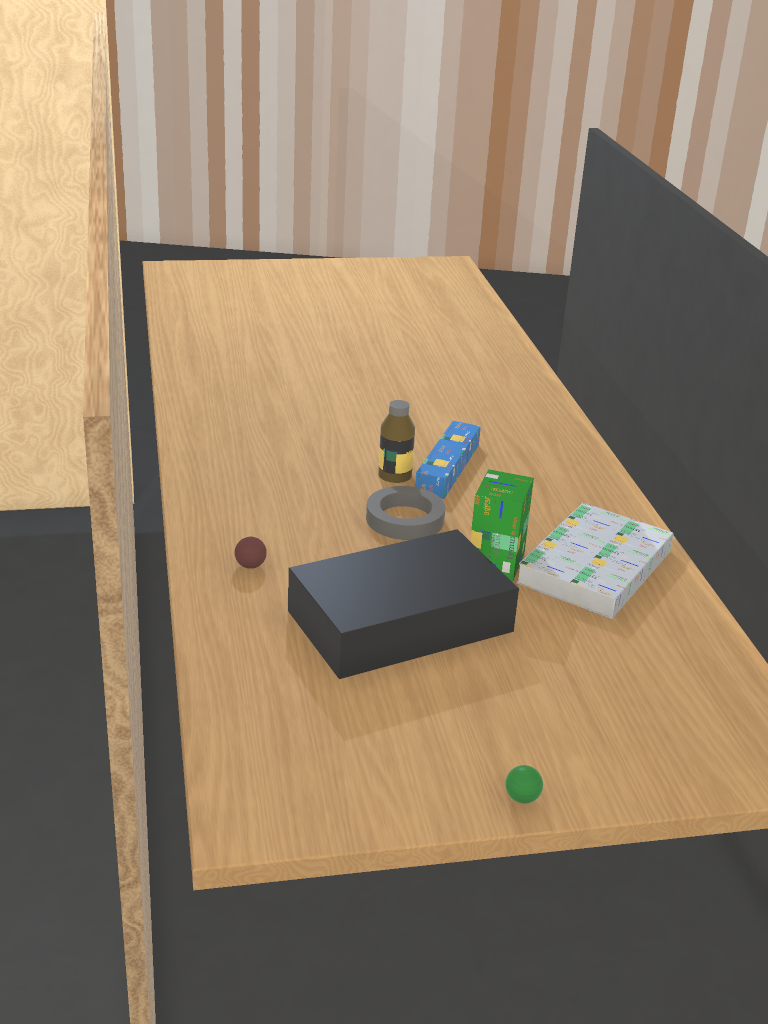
(1) Is the camera more than 460 centimetres away from the bottle at pixel [396, 444]? Yes or no?
Solution: no
(2) Which is the far one, the ball at pixel [250, 552] or the surface at [474, 450]?
Solution: the surface at [474, 450]
(3) How far back is the surface at [341, 101] relative to the box at pixel [400, 602], as seen by the camera in cm?
Solution: about 300 centimetres
(4) Give me the range from the camera to the book at pixel [595, 559]. I need it in cm.
Solution: about 170 centimetres
(5) Could you estimate how far the surface at [557, 552] is from the camera in cm?
Solution: about 172 centimetres
(6) Say how far the ball at pixel [250, 552] is from the bottle at pixel [396, 444]. I need it in cm.
Solution: about 33 centimetres
(7) ok so the surface at [398, 431] and the surface at [453, 570], which one is further away from the camera in this shot
Solution: the surface at [398, 431]
